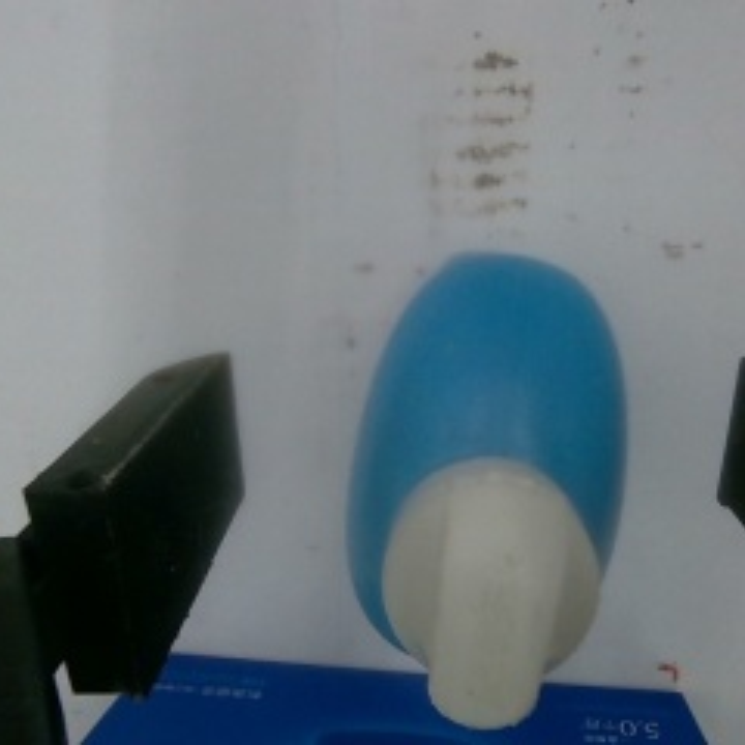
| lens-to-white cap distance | 3.7 inches. |
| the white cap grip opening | 1.2 inches. |
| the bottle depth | 4.5 inches. |
